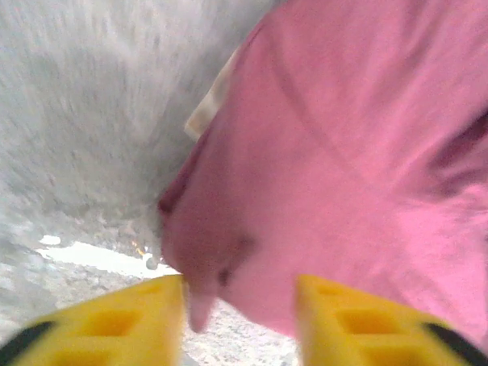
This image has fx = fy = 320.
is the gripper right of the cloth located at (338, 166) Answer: No
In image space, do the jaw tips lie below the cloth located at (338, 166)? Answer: Yes
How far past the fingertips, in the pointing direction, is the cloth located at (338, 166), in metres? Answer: 0.075 metres
